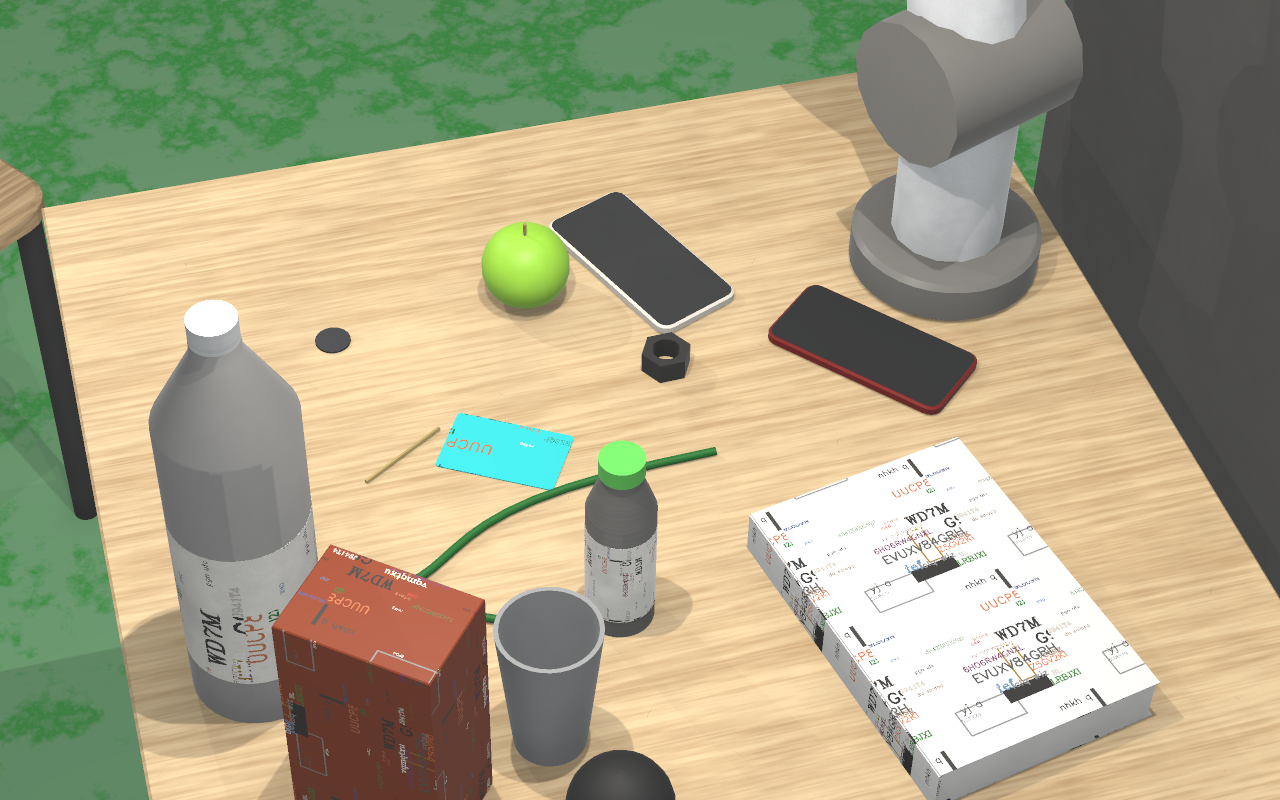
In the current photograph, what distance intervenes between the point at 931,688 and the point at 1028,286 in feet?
1.371

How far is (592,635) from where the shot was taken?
5.041ft

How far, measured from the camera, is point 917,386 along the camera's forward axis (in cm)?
180.4

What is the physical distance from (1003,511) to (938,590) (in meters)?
0.086

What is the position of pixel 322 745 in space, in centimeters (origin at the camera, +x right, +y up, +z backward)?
(-18.7, -20.4, -148.1)

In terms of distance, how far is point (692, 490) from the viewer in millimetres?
1740

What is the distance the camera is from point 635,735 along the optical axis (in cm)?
159.0

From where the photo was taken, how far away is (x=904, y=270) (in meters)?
1.851

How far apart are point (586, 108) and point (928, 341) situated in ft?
5.152

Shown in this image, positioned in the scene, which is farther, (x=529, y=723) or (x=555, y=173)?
(x=555, y=173)

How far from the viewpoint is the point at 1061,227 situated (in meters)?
2.200

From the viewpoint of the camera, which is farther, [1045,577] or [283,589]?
[1045,577]

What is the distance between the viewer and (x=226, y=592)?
4.926 ft

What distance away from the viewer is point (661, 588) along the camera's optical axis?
167.6 cm

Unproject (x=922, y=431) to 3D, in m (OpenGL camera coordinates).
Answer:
(0.200, -0.022, -1.784)

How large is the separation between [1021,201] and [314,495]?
585 mm

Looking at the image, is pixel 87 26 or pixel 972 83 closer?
pixel 972 83
